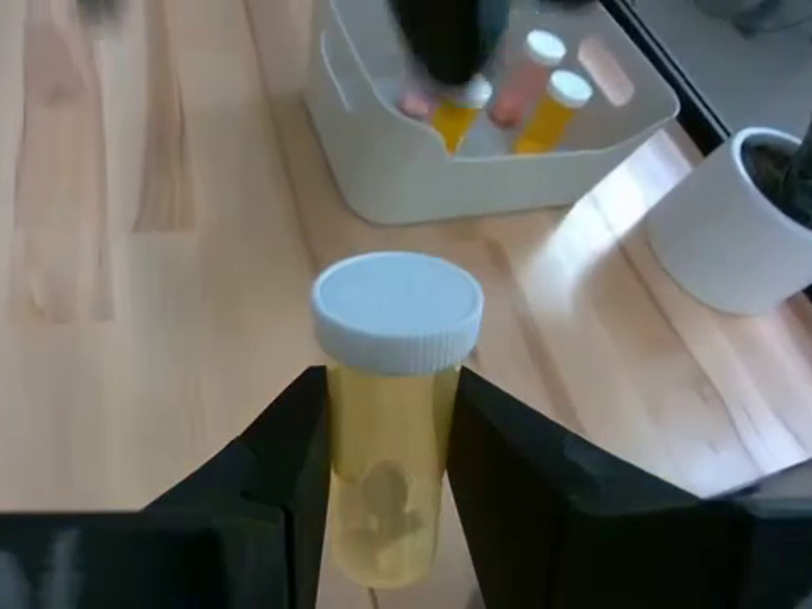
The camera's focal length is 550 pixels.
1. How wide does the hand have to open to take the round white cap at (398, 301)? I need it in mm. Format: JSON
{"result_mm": 23}
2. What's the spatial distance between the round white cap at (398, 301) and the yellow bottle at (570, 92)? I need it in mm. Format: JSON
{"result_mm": 301}
